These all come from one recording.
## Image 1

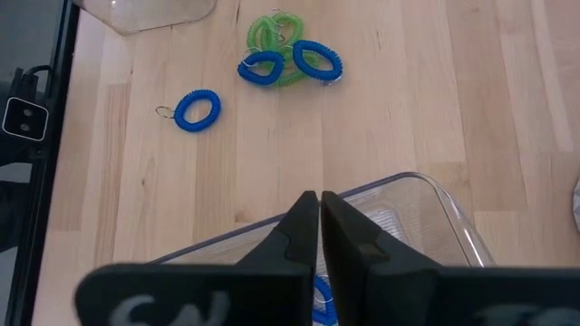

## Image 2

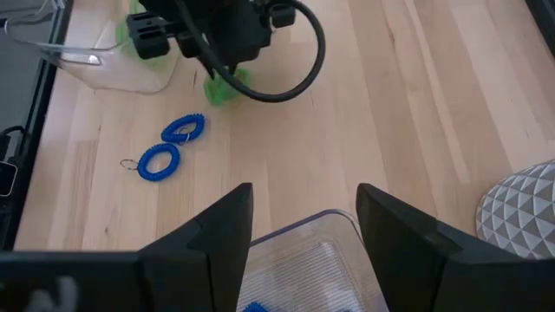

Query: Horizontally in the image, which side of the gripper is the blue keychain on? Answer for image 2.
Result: Left.
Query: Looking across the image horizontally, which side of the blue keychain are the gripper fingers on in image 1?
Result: Right.
